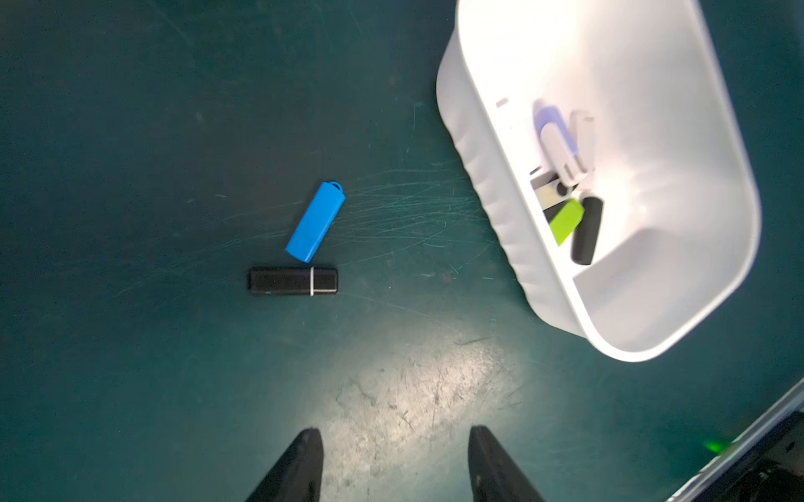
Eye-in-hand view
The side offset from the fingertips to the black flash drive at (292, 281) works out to 0.069 m left.
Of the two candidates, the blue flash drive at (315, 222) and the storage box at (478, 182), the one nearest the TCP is the blue flash drive.
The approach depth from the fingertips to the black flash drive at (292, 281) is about 0.093 m.
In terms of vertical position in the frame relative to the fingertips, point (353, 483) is further down.
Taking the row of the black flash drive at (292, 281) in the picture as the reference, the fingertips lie below it.
